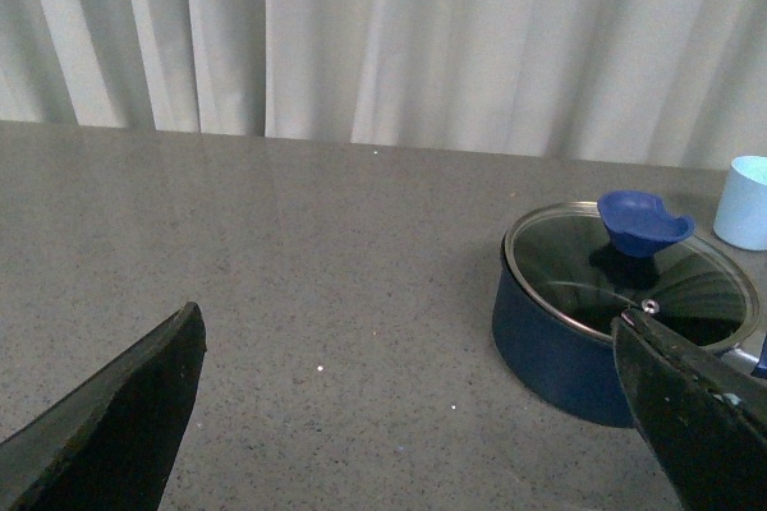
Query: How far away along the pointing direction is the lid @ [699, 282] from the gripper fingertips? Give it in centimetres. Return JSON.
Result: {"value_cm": 22.2}
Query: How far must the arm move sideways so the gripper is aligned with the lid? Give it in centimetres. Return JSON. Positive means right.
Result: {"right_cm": 24.5}
